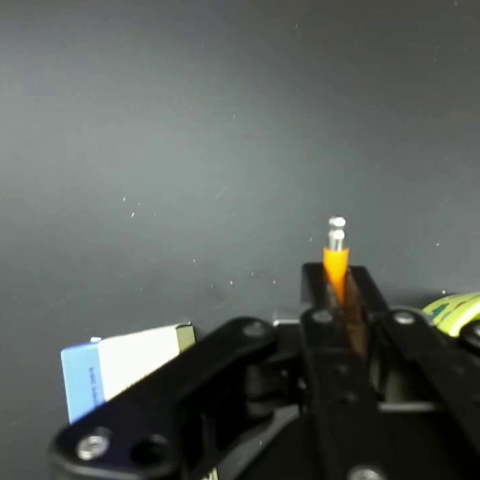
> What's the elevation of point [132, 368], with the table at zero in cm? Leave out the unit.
4.5
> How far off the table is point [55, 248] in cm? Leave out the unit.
0.0
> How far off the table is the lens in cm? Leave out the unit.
32.6
